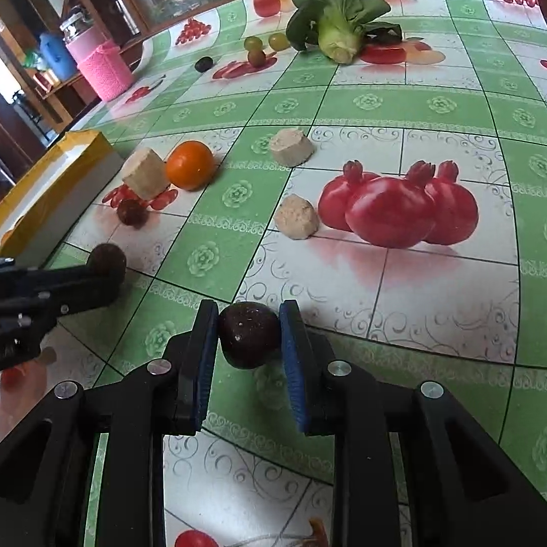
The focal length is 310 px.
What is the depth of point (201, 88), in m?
0.345
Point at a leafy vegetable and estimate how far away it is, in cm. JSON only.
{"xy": [332, 21], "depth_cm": 24.8}
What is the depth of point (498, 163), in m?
0.132
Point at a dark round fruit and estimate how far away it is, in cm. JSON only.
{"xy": [248, 327], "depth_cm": 11.2}
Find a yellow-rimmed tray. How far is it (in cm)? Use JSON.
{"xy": [44, 205], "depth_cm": 23.3}
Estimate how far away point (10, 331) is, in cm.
9.7
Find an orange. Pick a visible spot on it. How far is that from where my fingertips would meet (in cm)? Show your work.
Where the fingertips would meet: pixel (247, 314), depth ≈ 12.9 cm
Orange: pixel (189, 166), depth ≈ 19.9 cm
Ahead = object depth − fingertip depth = 19.9 − 12.9 = 7.0 cm
Right of the fingertips ≈ -3.7 cm
Down from the fingertips ≈ -7.8 cm
Distance = √(ahead² + right² + down²) = √(7.0² + (-3.7)² + (-7.8)²) = 11.1 cm
